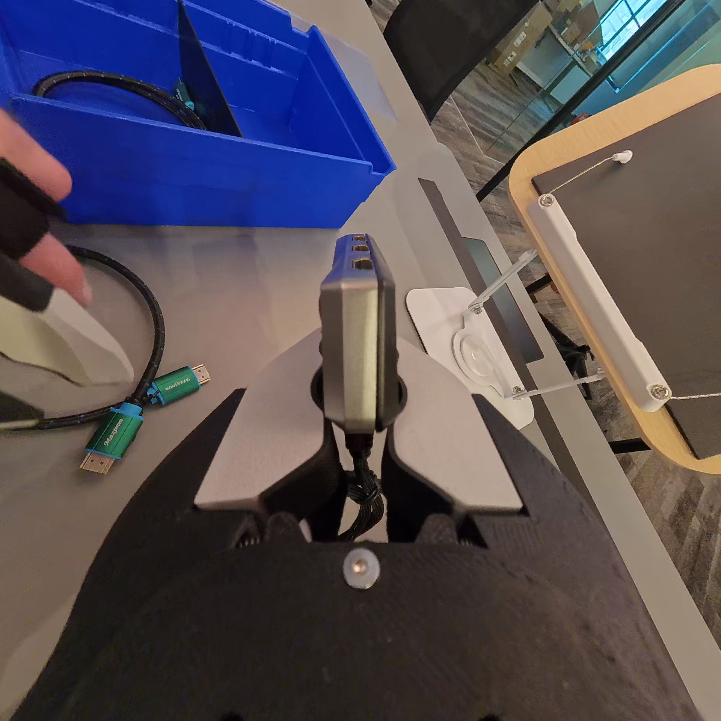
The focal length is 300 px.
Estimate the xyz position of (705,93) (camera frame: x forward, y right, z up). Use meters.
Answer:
(0.285, 0.325, 0.252)

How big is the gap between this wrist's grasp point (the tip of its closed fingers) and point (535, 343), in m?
0.506

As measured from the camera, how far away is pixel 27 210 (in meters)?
0.117

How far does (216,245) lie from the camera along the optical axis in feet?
0.958

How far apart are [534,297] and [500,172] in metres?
0.979

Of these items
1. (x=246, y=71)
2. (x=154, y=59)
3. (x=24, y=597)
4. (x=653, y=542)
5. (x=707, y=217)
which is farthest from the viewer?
(x=653, y=542)

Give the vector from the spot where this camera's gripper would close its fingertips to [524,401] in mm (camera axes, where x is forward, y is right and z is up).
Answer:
(304, 242, -71)

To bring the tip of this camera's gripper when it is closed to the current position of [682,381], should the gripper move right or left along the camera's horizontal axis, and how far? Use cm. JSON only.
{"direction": "right", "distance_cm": 26.3}

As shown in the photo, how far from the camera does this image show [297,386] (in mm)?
93

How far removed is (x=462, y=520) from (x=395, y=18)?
1.584 metres

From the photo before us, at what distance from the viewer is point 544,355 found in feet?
1.784

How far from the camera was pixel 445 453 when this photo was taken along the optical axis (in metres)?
0.074

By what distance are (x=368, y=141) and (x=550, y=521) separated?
381mm

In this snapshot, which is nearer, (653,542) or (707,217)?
(707,217)

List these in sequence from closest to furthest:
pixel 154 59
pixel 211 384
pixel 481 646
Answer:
pixel 481 646, pixel 211 384, pixel 154 59

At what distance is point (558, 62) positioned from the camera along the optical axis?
14.853ft

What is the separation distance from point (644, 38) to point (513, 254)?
130.2 centimetres

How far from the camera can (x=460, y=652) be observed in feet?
0.135

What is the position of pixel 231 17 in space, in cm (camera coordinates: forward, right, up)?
(31.1, -13.2, 35.3)

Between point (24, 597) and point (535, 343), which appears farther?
point (535, 343)

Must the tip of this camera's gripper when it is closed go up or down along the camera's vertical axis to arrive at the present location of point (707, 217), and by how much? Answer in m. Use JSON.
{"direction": "up", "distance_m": 0.115}

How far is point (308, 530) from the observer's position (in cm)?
22.9

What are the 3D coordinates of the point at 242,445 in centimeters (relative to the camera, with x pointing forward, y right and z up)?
(7.5, -2.9, -2.1)

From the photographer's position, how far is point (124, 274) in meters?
0.231

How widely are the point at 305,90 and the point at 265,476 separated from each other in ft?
1.558

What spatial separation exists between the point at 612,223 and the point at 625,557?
0.459 metres

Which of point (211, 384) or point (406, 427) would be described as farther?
point (211, 384)
